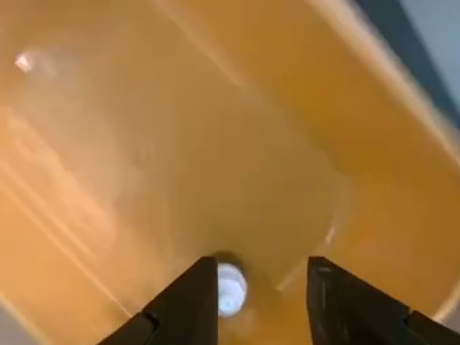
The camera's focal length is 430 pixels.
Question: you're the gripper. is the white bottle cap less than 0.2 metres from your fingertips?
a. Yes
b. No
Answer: a

